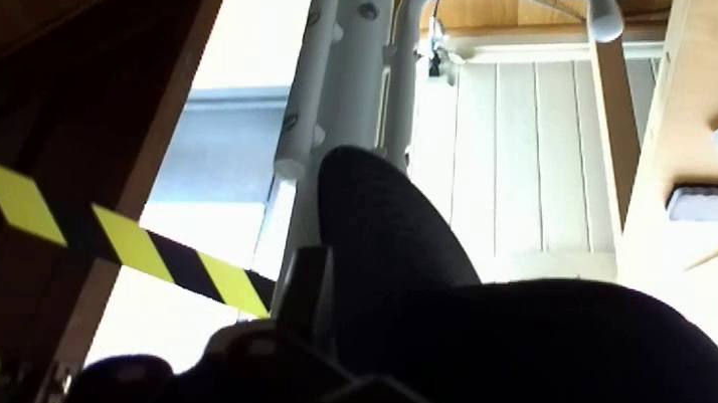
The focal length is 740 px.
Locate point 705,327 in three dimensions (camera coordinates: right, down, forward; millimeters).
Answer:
(516, 187, 1081)

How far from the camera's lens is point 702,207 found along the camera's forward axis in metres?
0.87

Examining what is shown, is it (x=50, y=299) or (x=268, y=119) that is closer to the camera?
(x=50, y=299)

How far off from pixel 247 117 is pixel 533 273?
0.80 meters

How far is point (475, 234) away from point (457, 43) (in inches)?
19.21

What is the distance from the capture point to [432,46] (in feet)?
5.06

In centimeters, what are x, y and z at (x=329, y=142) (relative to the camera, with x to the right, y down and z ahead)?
(-1.4, -2.9, 36.3)

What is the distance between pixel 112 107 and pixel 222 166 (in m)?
0.43

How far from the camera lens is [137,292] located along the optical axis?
123.7 centimetres

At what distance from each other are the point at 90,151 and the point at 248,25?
0.60 m

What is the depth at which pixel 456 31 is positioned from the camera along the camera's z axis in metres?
1.58

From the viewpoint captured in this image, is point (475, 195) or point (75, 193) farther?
point (475, 195)

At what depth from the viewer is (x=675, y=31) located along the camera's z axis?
722mm

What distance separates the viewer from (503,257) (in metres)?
1.24

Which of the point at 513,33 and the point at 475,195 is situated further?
the point at 513,33

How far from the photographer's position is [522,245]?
4.080 ft

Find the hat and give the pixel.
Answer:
[530,349]

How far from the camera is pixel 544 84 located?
1.47m
